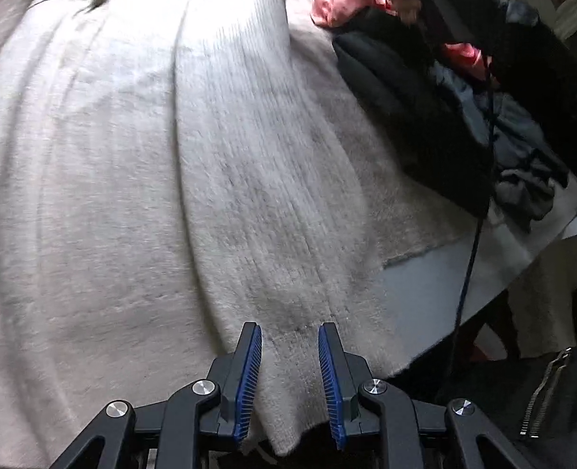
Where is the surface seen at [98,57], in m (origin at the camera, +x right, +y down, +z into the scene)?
(-0.152, -0.144, 0.165)

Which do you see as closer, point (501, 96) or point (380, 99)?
point (380, 99)

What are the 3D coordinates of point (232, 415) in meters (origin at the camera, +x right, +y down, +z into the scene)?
(-0.015, 0.048, 0.066)

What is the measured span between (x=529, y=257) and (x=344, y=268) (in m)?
0.29

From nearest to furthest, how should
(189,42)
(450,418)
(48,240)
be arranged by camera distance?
(450,418) → (48,240) → (189,42)

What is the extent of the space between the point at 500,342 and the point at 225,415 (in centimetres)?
81.8

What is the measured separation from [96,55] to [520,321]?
1.01 metres

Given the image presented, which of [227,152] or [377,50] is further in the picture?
[377,50]

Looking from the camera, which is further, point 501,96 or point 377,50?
point 501,96

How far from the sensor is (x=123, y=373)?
4.23 inches

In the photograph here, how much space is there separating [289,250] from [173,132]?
0.322ft

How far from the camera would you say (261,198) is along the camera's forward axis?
154 mm

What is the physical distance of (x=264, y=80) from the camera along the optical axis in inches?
7.38

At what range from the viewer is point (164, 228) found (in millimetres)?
137

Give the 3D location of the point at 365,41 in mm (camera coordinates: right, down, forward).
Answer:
(75, -195, 239)

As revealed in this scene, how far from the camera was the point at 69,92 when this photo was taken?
147 millimetres

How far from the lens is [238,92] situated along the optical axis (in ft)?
0.58

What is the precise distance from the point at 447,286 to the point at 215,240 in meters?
0.17

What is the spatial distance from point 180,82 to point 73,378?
183 millimetres

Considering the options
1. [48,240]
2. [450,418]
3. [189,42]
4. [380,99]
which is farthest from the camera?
[380,99]

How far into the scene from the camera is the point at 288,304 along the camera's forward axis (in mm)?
140

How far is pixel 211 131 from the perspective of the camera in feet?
0.52

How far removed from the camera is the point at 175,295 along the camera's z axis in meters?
0.13
